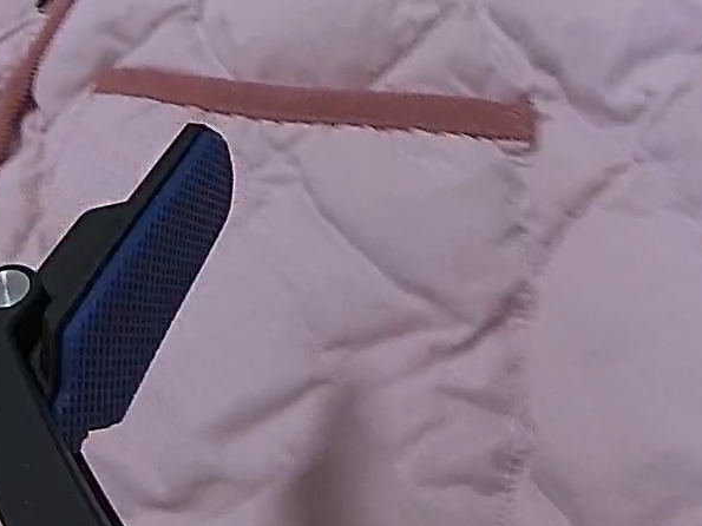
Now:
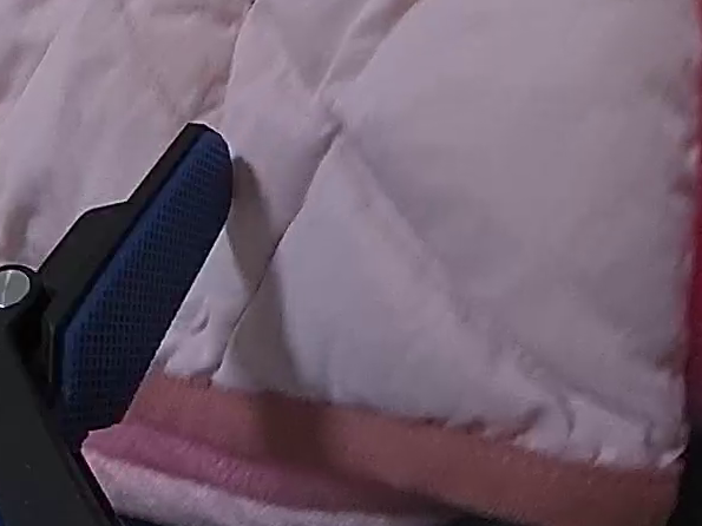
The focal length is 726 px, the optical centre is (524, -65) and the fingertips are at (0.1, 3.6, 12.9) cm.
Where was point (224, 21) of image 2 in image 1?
[493, 491]
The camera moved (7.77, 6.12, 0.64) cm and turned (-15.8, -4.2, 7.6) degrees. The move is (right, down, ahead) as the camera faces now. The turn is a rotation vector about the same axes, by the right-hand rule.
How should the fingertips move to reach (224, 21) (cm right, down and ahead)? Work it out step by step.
Match in image 1: (493, 491)
Lens distortion: too large to triangulate
Depth ≈ 13.4 cm
Right of the camera ≈ -5.9 cm
Down from the camera ≈ 1.7 cm
Offset = (right, down, depth) - fingertips = (-5.9, 1.7, 13.4) - (0.1, 3.6, 12.9) = (-6.0, -1.9, 0.5) cm
Between the fingers? no
